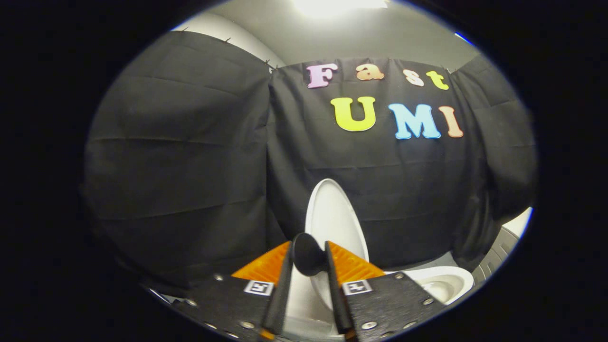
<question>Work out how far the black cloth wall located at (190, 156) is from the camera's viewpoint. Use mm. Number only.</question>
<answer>580</answer>
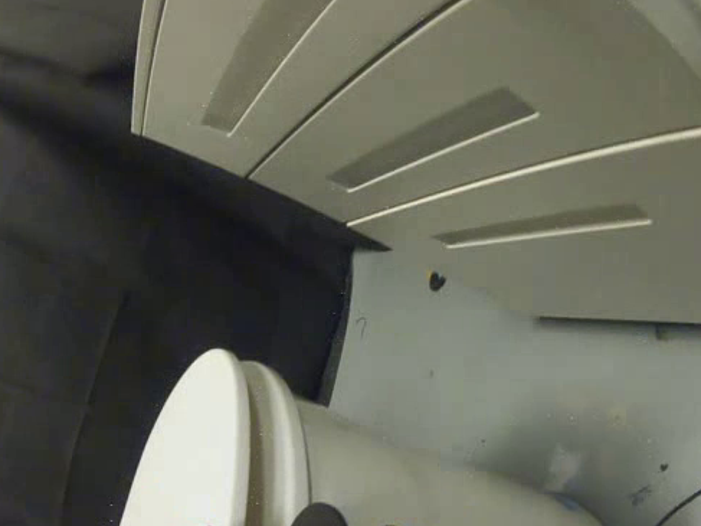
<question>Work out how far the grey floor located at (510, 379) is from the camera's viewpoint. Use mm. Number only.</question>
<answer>691</answer>
